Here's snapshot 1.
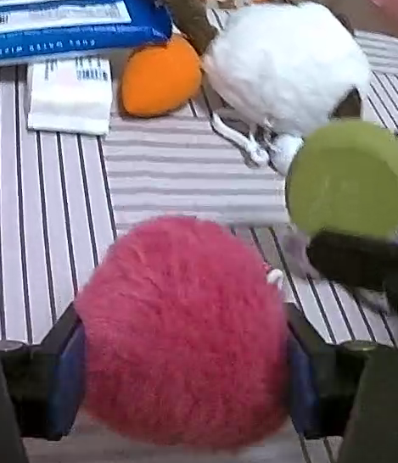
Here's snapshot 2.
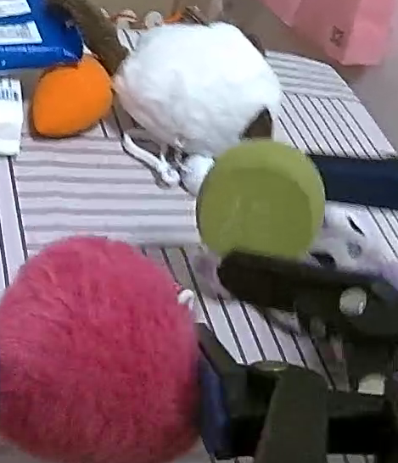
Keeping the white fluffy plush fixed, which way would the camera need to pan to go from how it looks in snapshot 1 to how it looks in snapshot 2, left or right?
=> right
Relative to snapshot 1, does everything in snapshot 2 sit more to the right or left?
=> left
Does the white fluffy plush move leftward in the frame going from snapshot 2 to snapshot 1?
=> no
